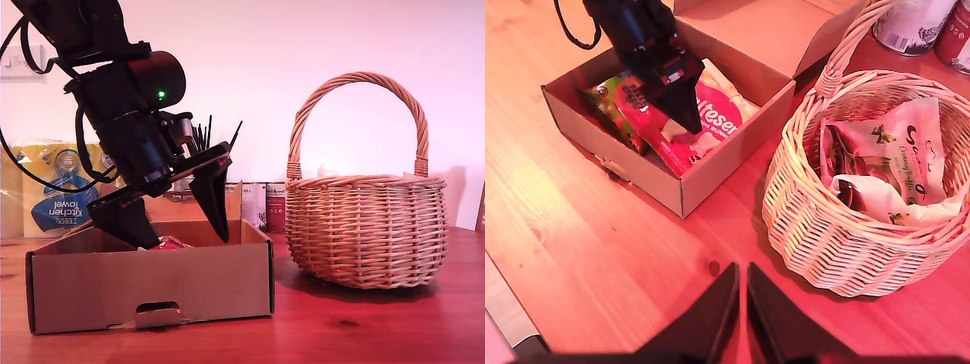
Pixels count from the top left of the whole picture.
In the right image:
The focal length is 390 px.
The z-distance from the camera to pixel (755, 332) is 10.4 cm.
Out of pixel (669, 334) and pixel (611, 209), closest to the camera is pixel (669, 334).
From the viewpoint of this photo, the cream bag at (891, 161) is 40.0 cm away.
From the lens, pixel (646, 3) is about 34.2 cm away.
The z-distance from the camera to pixel (792, 218) is 31.6 cm.
The distance between the lens and pixel (828, 319) is 35.4 cm.
The distance from the camera to pixel (661, 47) is 35.5 cm.
